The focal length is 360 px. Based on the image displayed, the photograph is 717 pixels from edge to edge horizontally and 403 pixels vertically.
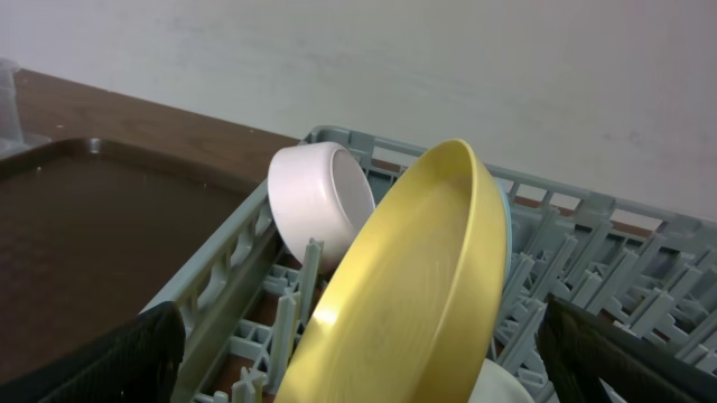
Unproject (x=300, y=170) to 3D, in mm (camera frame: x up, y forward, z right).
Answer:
(23, 290, -43)

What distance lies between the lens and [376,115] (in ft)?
1.91

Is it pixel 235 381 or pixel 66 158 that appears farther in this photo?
pixel 66 158

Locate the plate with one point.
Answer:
(415, 291)

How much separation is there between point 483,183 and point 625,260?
11.87 inches

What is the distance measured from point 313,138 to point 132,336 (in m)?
0.33

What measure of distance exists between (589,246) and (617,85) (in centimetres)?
26.1

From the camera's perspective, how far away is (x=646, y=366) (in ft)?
0.20

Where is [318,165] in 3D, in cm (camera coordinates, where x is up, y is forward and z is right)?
(2.8, 29.2, -2.9)

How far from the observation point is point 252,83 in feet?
1.93

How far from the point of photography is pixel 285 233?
278 millimetres

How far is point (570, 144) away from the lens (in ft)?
1.83

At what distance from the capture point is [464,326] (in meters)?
0.09

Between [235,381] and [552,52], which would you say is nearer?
[235,381]

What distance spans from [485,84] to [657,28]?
0.736ft

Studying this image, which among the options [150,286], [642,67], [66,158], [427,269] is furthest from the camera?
[642,67]

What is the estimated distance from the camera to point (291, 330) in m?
0.21

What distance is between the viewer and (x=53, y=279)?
0.29m
